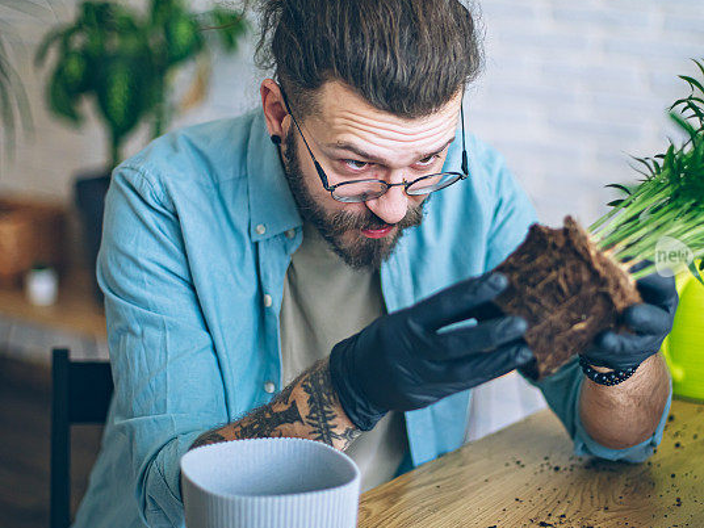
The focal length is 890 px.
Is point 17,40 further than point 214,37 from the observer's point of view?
Yes

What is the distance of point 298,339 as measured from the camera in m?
1.46

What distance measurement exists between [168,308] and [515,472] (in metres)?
0.53

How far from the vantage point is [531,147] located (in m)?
2.47

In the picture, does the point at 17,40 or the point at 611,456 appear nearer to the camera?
the point at 611,456

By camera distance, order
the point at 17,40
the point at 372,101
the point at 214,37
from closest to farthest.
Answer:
the point at 372,101, the point at 214,37, the point at 17,40

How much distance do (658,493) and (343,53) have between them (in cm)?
69

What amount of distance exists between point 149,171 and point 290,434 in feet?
1.59

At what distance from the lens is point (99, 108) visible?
2742 millimetres

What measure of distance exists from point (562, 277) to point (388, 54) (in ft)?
1.25

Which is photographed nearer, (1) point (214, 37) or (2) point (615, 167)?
(2) point (615, 167)

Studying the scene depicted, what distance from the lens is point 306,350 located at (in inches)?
57.7

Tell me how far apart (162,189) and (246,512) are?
0.69 m

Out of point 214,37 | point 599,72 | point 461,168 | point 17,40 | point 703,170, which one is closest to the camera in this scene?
point 703,170

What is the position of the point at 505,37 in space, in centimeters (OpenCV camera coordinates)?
(42, -62, 243)

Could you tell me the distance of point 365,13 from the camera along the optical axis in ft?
3.71

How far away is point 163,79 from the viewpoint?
2.73 m

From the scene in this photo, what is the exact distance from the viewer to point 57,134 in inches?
140

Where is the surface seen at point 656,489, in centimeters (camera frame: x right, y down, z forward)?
(39, 29, 114)

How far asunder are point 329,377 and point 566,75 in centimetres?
157

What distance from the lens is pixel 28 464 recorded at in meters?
3.09

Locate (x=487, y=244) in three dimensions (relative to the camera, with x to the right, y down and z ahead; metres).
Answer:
(0.23, -0.03, 1.51)

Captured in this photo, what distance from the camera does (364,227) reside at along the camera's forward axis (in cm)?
125
